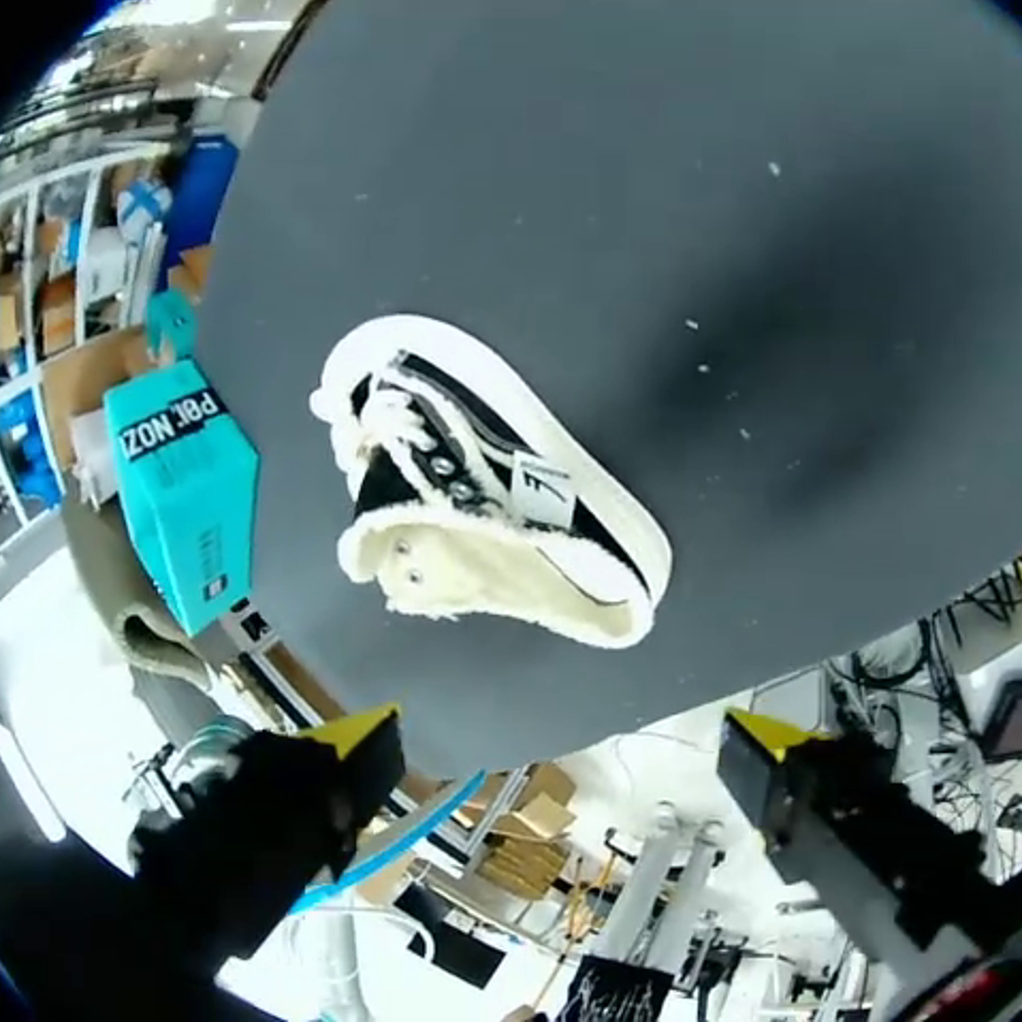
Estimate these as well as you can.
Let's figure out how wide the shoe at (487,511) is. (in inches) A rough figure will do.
5 in.
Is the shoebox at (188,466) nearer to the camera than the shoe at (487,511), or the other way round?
The shoe.
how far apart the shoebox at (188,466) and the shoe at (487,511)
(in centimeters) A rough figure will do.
41 cm.
